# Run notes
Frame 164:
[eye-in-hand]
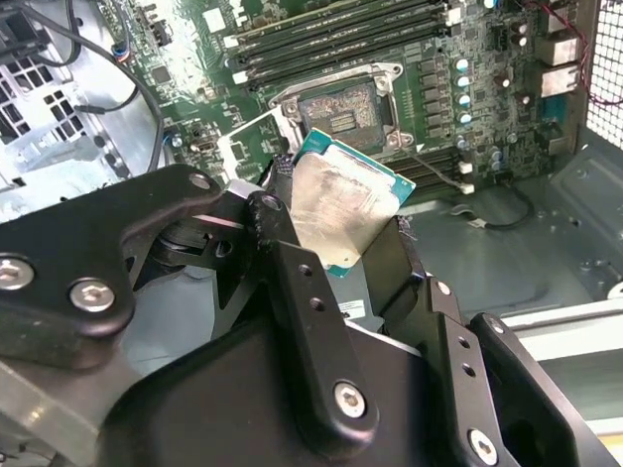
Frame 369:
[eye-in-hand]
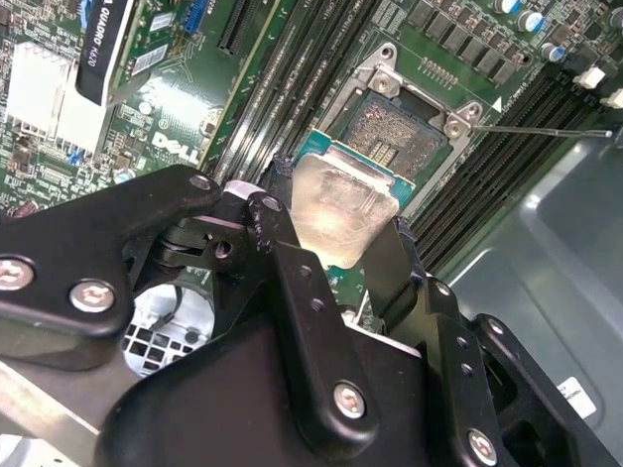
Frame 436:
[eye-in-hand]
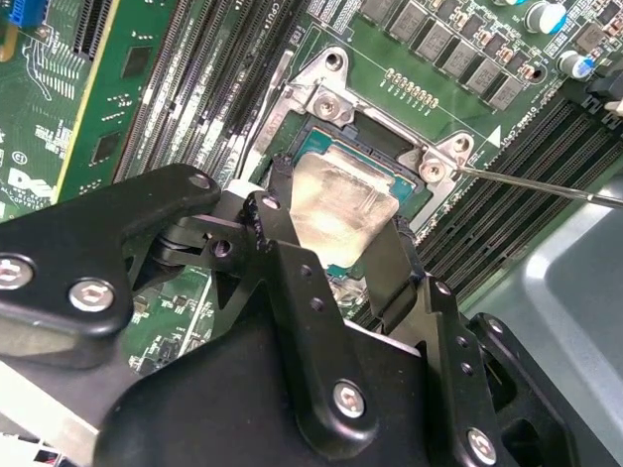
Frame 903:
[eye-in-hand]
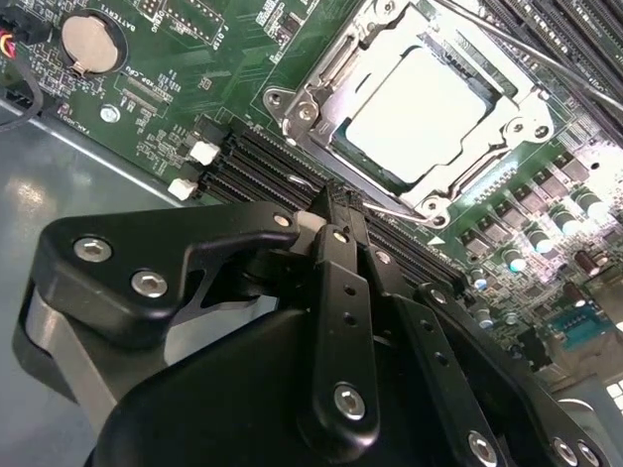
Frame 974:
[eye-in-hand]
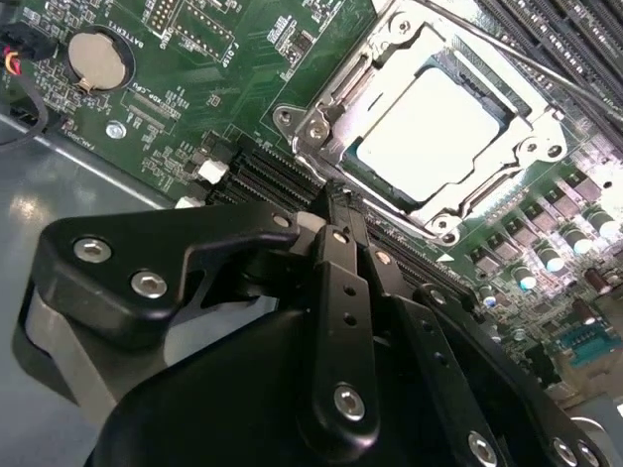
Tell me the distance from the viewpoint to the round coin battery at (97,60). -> 13.8 cm
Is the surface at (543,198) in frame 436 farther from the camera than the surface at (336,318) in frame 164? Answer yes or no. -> yes
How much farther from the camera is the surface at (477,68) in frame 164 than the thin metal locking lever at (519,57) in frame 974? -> 14.8 cm
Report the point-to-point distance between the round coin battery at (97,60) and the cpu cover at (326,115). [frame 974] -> 8.4 cm
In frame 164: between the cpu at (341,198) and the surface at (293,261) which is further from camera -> the cpu at (341,198)
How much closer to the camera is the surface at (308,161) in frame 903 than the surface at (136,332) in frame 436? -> 2.6 cm
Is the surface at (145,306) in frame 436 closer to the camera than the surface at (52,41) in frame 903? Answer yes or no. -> no
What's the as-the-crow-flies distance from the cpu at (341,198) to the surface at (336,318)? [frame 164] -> 7.2 cm
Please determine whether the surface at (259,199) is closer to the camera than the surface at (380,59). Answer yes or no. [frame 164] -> yes
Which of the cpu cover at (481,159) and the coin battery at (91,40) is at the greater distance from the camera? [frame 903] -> the cpu cover
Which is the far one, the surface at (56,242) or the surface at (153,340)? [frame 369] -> the surface at (153,340)
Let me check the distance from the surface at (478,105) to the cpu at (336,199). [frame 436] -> 5.9 cm
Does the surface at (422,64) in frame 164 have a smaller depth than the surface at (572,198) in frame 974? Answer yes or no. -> no
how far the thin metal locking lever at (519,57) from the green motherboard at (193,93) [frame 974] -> 11.9 cm
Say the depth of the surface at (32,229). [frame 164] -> 6.5 cm
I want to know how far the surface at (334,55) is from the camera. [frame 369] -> 18.8 cm
